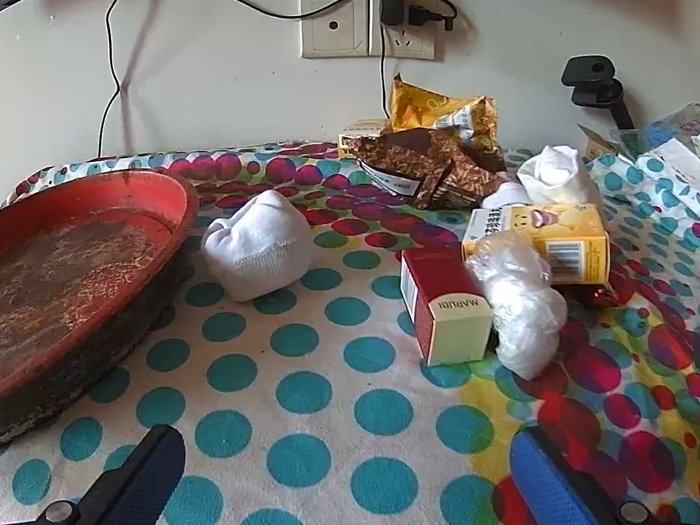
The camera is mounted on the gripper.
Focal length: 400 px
[request] Given the white sock at pixel (261, 249), is the worn red round tray at pixel (14, 319) left or right of it in the image?
a. right
b. left
[reply] b
[request] If the yellow box at pixel (570, 235) were picked up and set down at the worn red round tray at pixel (14, 319), which way would it have moved across the image: left or right?
a. right
b. left
[reply] b
[request] Looking at the gripper camera image, is the white sock at pixel (261, 249) wider than 5 inches?
a. Yes
b. No
[reply] b
[request] Tell me whether the worn red round tray at pixel (14, 319) needs to go down or up in the image to reach the yellow box at pixel (570, 235).
a. down
b. up
[reply] b
